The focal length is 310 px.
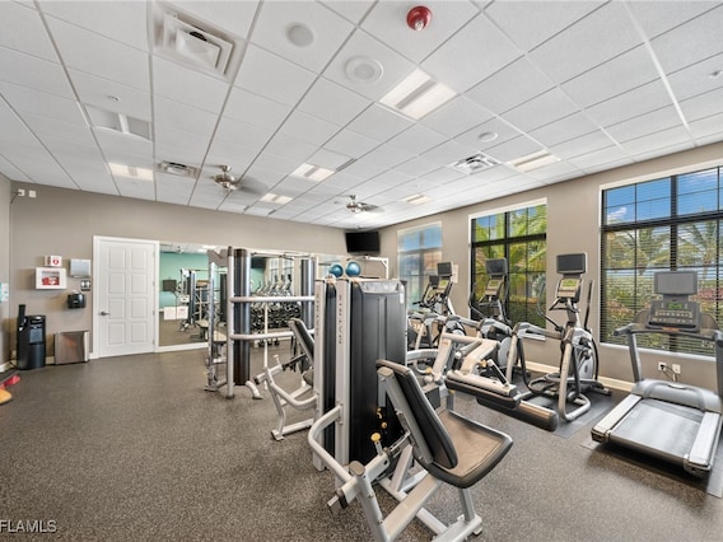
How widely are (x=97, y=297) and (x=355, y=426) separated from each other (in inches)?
257

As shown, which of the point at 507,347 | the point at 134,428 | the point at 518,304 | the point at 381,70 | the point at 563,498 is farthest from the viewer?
the point at 518,304

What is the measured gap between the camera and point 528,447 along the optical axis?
280 centimetres

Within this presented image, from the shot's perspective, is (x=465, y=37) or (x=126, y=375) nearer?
(x=465, y=37)

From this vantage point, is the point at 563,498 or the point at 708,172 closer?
the point at 563,498

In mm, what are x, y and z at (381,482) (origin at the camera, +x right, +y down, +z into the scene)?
(152, 1546, 2257)

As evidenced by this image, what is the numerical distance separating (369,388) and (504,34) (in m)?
2.73

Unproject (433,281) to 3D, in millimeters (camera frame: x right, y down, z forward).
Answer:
(1435, 212, 6030)

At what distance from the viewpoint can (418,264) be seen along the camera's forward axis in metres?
8.25

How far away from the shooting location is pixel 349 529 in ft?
6.16

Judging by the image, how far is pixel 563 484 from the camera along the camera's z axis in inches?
89.1

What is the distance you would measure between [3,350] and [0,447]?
11.8ft

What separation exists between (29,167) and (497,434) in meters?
7.13

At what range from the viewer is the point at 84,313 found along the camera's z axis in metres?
6.21

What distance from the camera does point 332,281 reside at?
95.8 inches

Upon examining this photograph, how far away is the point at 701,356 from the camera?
3642mm

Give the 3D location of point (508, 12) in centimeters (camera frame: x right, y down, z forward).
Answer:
(96, -168, 197)

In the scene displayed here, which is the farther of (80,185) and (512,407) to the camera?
(80,185)

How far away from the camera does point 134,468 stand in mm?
2578

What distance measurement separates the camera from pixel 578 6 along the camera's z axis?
1906mm

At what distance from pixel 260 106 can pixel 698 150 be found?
209 inches

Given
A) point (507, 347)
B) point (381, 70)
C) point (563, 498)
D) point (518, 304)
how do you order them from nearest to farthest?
point (563, 498)
point (381, 70)
point (507, 347)
point (518, 304)

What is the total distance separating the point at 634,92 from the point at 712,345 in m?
3.34
